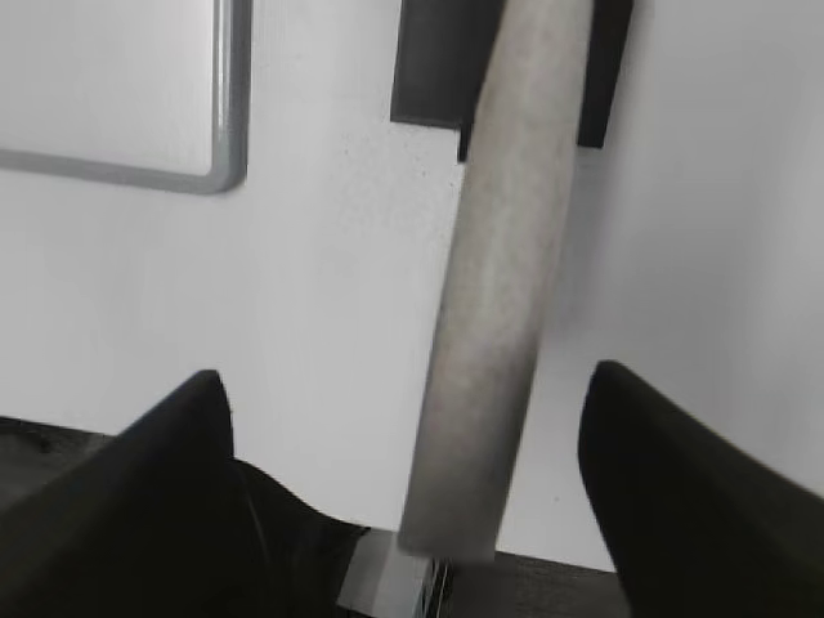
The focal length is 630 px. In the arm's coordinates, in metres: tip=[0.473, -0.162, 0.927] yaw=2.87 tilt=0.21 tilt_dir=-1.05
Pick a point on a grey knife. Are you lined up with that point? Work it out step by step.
Grey knife: pixel (509, 296)
Spot straight below the gripper: (408, 417)
Offset right in the image: about 0.018 m
Offset up in the image: about 0.030 m
Image right, in the arm's axes = (cos(yaw), sin(yaw)) = (cos(2.87), sin(2.87)) = (-0.963, 0.268)
Image up, in the arm's axes = (-sin(yaw), cos(yaw)) = (-0.268, -0.963)
Move = offset right * image right + offset up * image up = 0.018 * (-0.963, 0.268) + 0.030 * (-0.268, -0.963) = (-0.025, -0.024) m
Target = tip + move = (0.473, -0.162) + (-0.025, -0.024) = (0.448, -0.186) m
Distance to move = sqrt((-0.025)^2 + (-0.024)^2) = 0.035 m
Lined up (within 0.02 m)? 0.035 >= 0.02, so no
